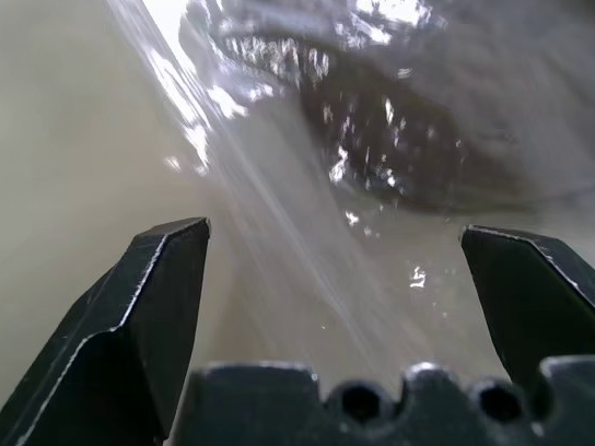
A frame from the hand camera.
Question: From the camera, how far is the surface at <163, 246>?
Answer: 7.3 centimetres

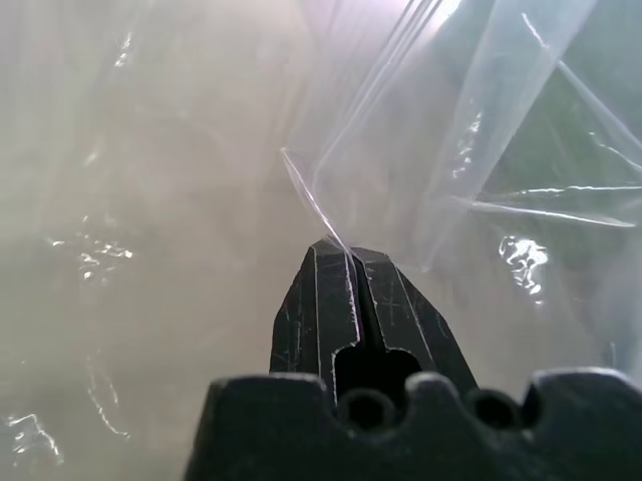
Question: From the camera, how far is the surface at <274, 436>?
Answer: 5.0 centimetres

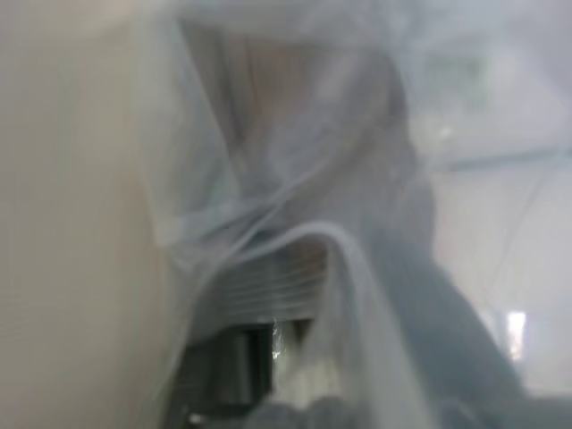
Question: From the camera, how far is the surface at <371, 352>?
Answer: 11.1 centimetres

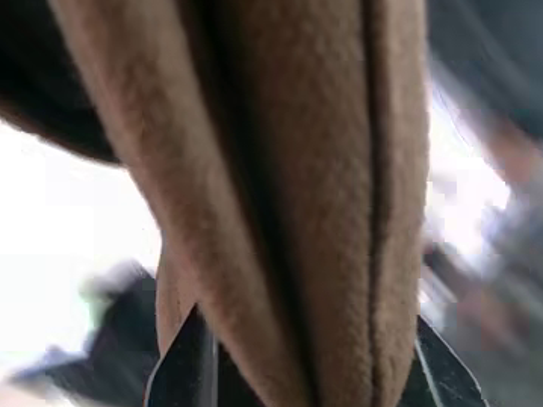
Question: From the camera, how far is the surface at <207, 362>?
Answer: 6.7 centimetres

